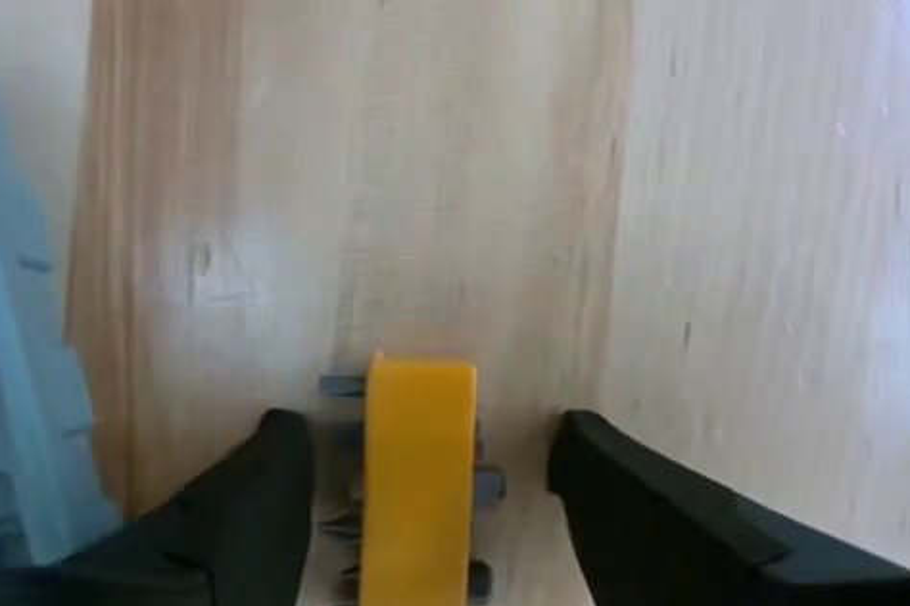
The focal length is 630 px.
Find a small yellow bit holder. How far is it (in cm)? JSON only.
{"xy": [415, 509], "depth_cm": 9.4}
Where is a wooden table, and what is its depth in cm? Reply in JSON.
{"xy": [745, 229], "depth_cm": 10.0}
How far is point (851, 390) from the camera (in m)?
0.10
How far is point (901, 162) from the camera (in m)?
0.10
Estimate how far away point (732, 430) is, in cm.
10.1
